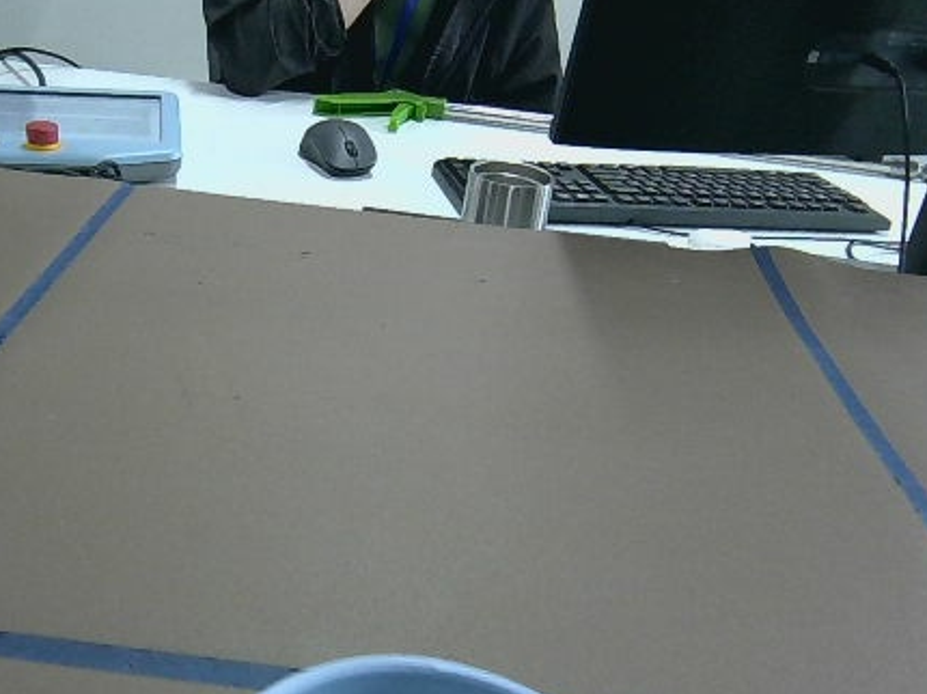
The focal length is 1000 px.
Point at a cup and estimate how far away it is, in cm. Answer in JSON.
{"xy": [505, 190], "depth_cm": 65.6}
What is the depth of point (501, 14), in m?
1.291
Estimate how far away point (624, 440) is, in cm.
42.6
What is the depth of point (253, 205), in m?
0.628
